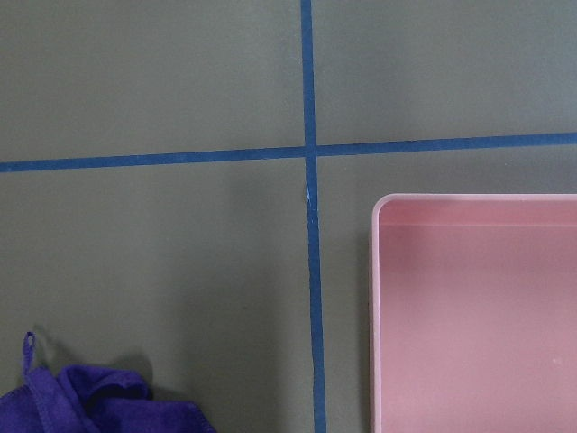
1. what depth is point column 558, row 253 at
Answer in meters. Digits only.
0.353
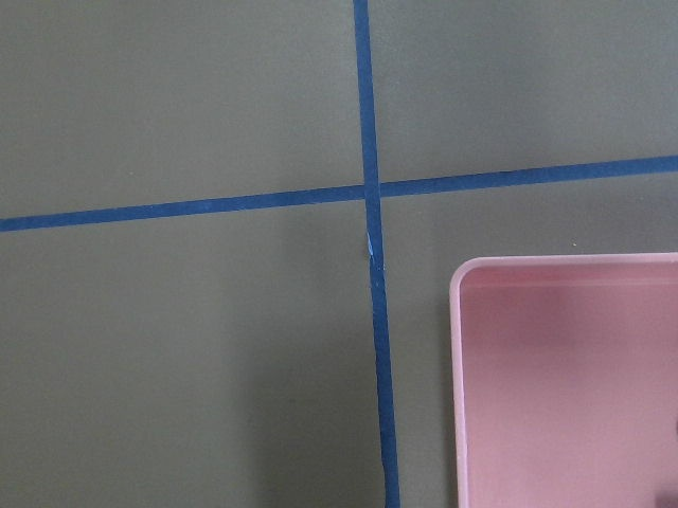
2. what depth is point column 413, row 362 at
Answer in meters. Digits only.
0.323
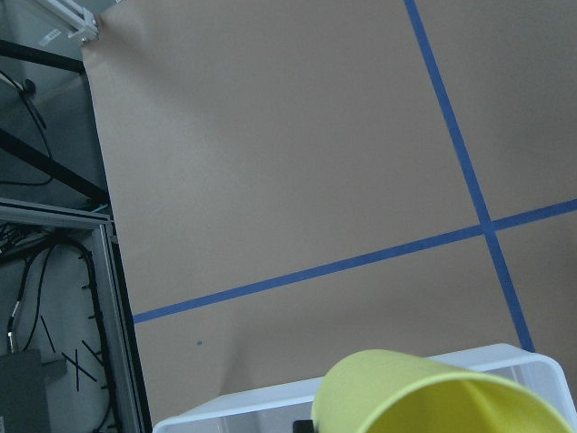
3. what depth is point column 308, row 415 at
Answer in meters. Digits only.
0.420
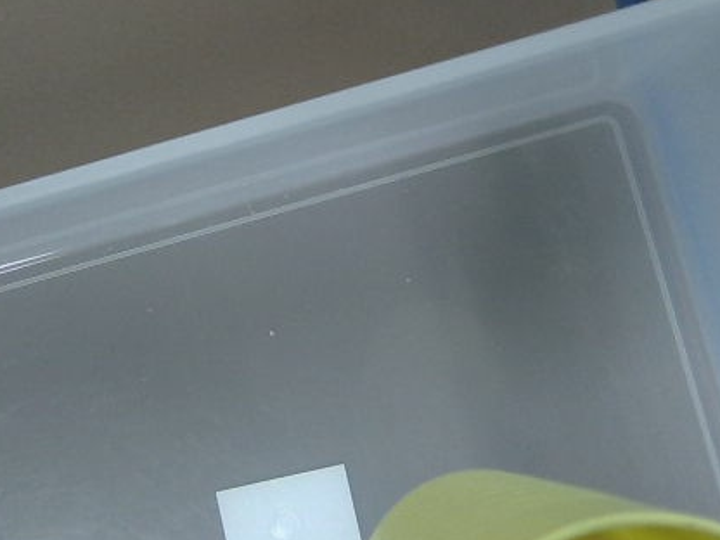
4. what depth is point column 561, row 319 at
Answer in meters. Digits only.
0.277
